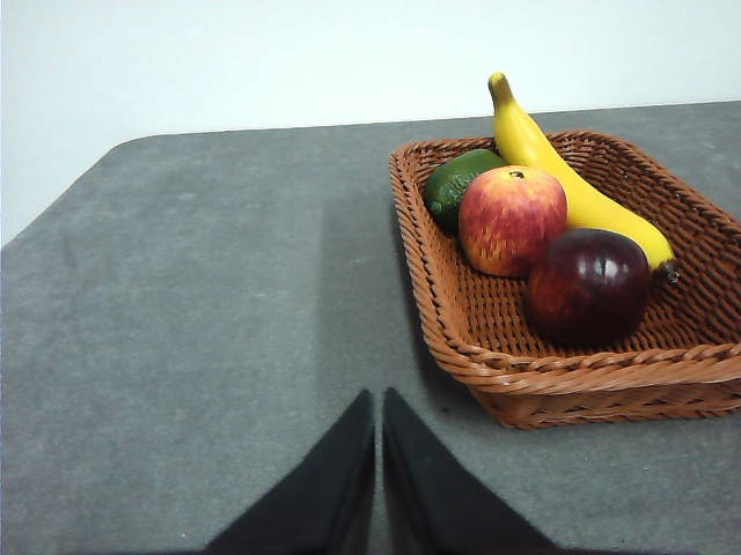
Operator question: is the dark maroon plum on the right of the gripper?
yep
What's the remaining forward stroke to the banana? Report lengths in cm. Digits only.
30.5
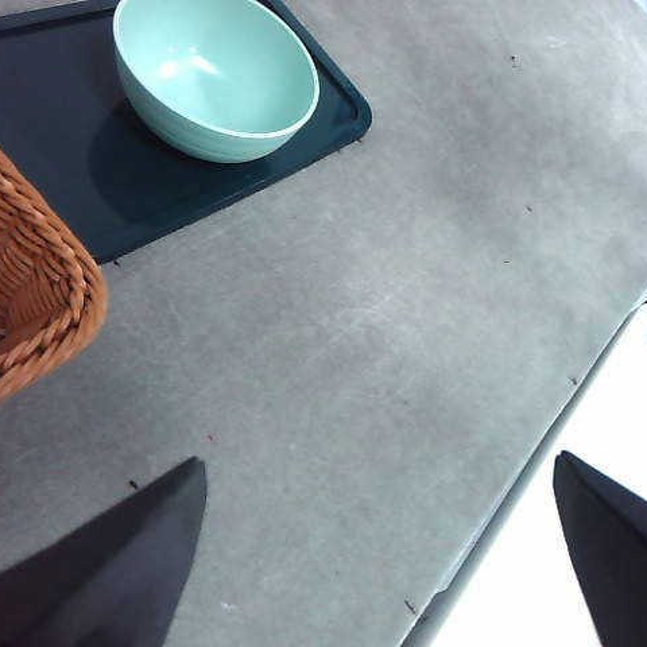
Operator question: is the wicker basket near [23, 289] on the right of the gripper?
nope
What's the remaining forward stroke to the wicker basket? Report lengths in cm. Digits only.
15.8
